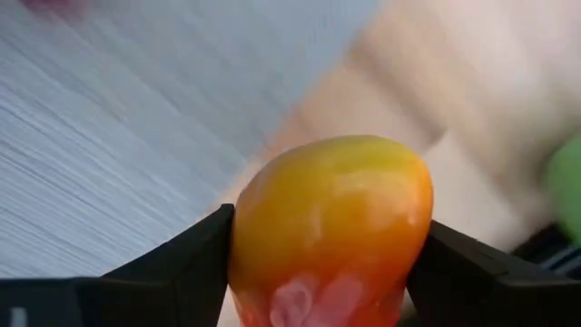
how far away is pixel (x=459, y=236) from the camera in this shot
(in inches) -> 3.0
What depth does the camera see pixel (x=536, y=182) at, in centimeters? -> 19.6
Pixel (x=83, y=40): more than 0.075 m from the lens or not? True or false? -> True
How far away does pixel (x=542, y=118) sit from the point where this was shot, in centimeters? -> 17.7
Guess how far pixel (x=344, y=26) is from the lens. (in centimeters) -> 15.2
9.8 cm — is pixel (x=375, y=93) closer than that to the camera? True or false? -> False
